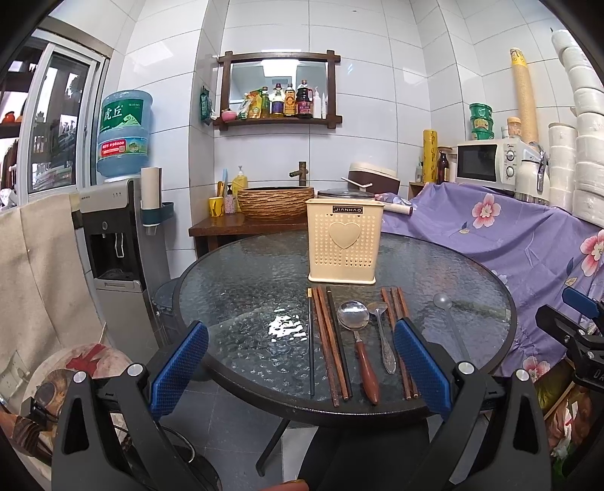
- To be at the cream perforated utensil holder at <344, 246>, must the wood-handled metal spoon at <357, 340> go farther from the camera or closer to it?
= farther
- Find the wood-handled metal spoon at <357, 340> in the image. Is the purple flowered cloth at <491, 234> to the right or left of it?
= right
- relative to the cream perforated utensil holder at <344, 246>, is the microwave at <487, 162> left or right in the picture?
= right
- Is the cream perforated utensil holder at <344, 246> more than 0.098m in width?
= Yes
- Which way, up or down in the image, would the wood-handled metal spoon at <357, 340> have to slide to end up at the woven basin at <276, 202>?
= up
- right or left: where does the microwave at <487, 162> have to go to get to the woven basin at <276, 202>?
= left
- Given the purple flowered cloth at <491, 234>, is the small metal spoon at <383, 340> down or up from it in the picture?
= down
